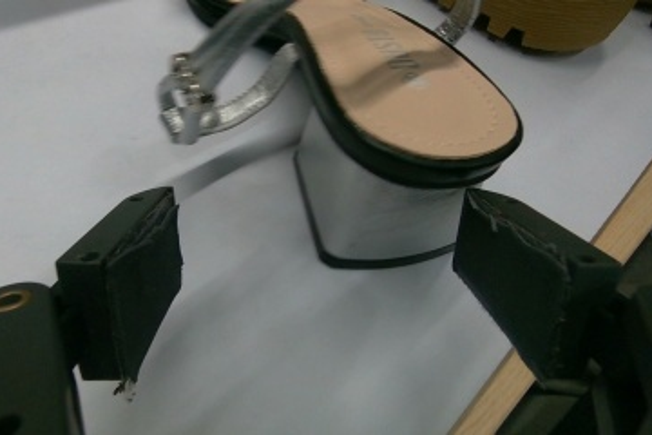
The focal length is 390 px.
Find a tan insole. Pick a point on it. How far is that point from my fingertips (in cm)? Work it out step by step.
Where the fingertips would meet: pixel (328, 224), depth ≈ 11.2 cm
Tan insole: pixel (417, 96), depth ≈ 10.8 cm
Ahead = object depth - fingertip depth = 10.8 - 11.2 = -0.4 cm
Right of the fingertips ≈ 2.4 cm
Down from the fingertips ≈ -3.5 cm
Straight-line distance = √(ahead² + right² + down²) = √((-0.4)² + 2.4² + (-3.5)²) = 4.3 cm
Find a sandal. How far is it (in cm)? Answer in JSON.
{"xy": [413, 129], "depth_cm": 9.9}
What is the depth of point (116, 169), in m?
0.144
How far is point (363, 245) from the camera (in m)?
0.125
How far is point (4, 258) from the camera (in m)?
0.121
